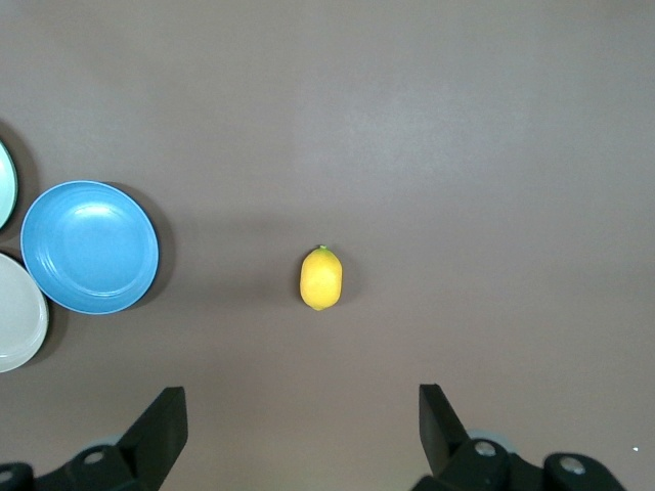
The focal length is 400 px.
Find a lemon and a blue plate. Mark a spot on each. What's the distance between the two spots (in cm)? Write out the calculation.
Lemon: at (321, 266), depth ≈ 54.8 cm
Blue plate: at (89, 248), depth ≈ 59.6 cm
Difference across the image ≈ 35.4 cm
Depth difference = 59.6 − 54.8 = 4.8 cm
Straight-line distance = √(difference across the image² + depth difference²) = √(35.4² + 4.8²) = 35.7 cm
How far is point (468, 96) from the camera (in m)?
0.562
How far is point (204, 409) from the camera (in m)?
0.656
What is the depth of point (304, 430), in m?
0.663
